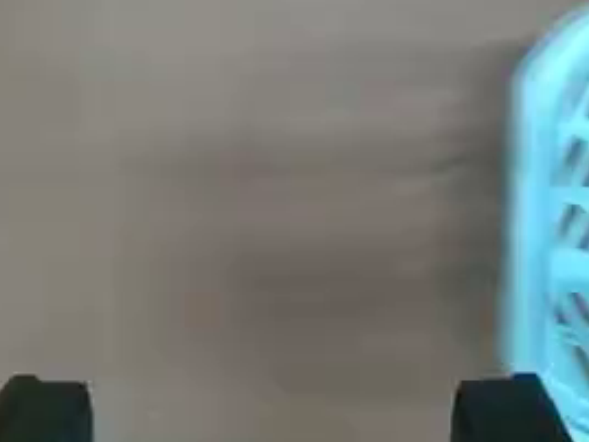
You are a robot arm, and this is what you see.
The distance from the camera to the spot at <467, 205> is 59.5 centimeters.
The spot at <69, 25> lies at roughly 56.8 centimeters from the camera.
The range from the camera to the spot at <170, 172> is 59.5 centimeters.
